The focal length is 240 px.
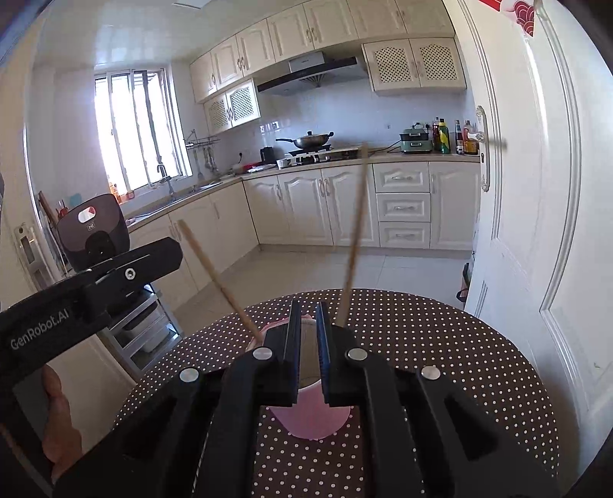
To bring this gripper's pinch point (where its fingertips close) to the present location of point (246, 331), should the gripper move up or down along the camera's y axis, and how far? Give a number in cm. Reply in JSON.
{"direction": "down", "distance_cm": 9.2}

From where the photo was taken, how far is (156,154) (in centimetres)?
183.1

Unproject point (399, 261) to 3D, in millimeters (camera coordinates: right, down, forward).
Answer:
(702, 75, 1685)

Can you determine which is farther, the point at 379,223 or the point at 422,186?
the point at 379,223

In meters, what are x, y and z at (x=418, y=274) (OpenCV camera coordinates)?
(0.762, 0.159, 1.485)

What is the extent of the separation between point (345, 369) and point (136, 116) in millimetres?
2552

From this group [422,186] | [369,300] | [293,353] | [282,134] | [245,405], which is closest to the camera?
[245,405]

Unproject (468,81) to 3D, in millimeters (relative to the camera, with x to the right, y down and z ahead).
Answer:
(1172, -1226, 1067)

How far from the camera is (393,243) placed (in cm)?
175.5

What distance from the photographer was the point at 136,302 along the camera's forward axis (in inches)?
28.93

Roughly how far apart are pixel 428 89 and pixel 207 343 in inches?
80.22

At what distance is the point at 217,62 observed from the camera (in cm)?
169.9

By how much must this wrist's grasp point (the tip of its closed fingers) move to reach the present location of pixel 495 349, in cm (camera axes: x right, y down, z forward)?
(24.3, 9.1, 8.4)

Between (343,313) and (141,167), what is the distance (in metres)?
2.27

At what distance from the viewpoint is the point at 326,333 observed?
0.09 m

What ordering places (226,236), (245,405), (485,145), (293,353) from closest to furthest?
(245,405) < (293,353) < (485,145) < (226,236)

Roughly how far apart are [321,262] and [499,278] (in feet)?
4.89

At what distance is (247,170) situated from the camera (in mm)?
2408

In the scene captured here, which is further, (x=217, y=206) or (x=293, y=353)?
(x=217, y=206)

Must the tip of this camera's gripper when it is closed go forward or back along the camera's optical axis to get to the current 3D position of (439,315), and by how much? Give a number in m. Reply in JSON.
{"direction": "forward", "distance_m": 0.173}

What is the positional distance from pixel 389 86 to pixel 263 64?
3.552ft

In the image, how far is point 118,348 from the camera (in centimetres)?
61.4

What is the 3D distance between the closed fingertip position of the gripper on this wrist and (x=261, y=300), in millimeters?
1527

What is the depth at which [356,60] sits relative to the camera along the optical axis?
1248 millimetres

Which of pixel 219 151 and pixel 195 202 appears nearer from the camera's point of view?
pixel 195 202

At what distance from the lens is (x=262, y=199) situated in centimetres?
209.7

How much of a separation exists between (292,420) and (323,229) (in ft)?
6.05
